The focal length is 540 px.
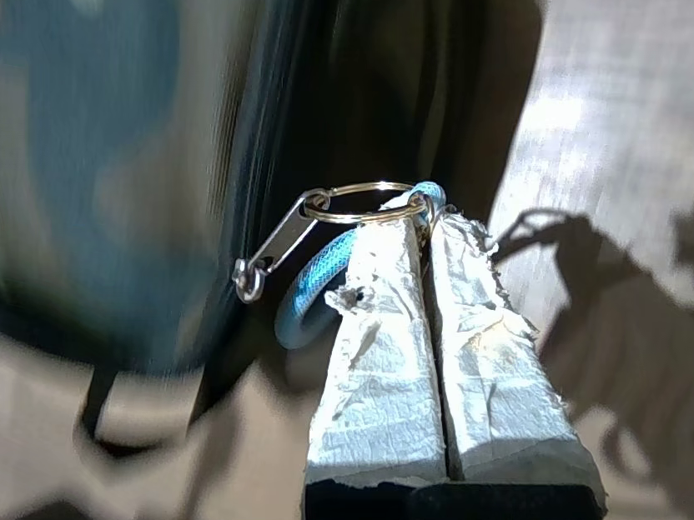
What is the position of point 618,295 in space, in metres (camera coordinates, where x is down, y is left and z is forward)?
(0.018, -0.135, 0.260)

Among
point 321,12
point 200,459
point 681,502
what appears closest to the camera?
point 321,12

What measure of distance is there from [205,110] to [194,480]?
32.5 centimetres

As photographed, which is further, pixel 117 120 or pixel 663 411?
pixel 663 411

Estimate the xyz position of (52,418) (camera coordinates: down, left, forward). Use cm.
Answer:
(13.4, 24.8, 46.5)

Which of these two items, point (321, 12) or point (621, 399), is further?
point (621, 399)

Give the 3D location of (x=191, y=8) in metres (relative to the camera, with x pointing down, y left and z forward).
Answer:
(-0.068, 0.042, 0.147)

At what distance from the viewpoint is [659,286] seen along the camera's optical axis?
25.1 cm

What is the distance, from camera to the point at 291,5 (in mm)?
139

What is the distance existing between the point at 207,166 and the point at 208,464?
0.297 m

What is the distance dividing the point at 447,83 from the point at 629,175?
10.2 cm

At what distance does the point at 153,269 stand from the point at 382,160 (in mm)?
88

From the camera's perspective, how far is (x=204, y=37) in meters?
0.147

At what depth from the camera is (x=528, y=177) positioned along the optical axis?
0.902 ft

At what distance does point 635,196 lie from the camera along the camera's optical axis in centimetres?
25.3

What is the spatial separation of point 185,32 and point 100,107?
0.041 meters

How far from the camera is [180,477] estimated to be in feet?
1.321

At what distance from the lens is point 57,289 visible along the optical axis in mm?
193

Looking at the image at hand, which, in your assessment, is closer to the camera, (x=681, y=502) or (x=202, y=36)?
(x=202, y=36)

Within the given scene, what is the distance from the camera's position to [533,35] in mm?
268

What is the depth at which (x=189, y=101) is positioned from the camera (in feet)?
0.502

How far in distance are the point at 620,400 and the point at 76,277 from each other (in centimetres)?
24.9

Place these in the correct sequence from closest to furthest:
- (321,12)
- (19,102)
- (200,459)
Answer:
1. (321,12)
2. (19,102)
3. (200,459)
